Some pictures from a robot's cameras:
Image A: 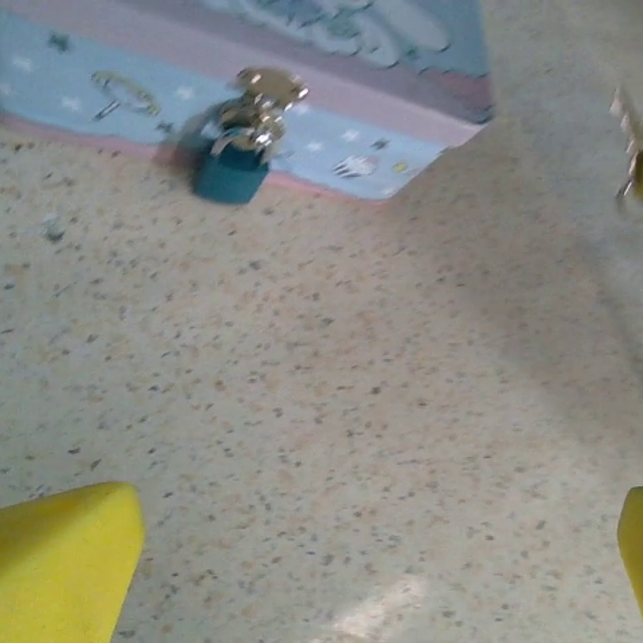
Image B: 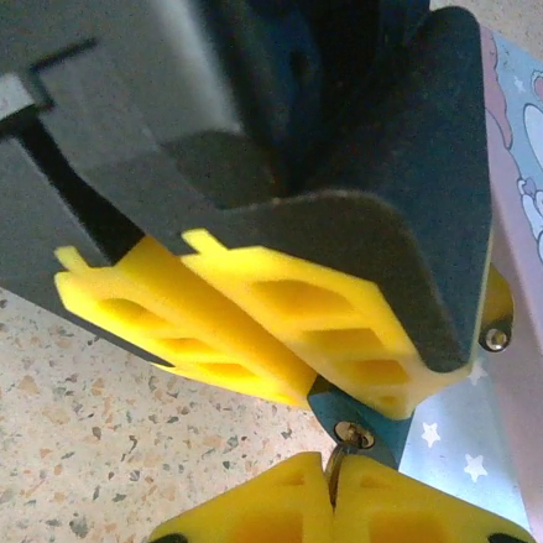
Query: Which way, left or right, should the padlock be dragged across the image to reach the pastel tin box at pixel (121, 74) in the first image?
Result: left
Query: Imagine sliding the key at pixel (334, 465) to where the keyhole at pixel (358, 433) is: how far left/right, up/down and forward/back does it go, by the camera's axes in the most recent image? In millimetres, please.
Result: right 5 / up 4 / forward 8
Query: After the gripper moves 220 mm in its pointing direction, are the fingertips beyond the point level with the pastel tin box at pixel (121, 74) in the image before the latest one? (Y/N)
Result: Y
